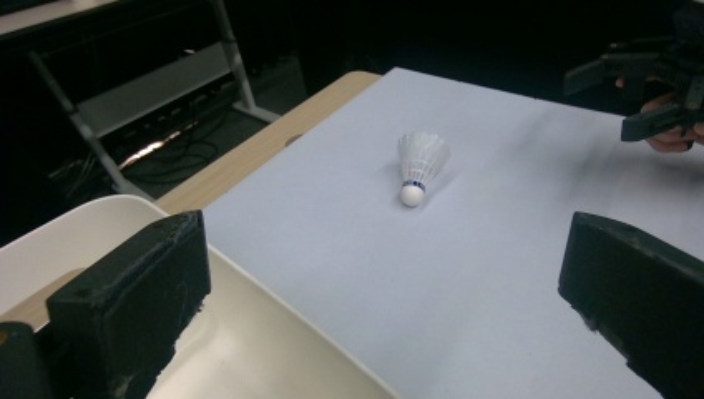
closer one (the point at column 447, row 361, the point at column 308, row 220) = point at column 447, row 361
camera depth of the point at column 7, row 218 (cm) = 107
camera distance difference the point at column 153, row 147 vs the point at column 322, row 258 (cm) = 146
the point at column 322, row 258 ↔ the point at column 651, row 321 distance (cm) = 32
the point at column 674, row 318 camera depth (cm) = 6
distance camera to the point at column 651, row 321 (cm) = 7
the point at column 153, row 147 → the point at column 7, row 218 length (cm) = 83
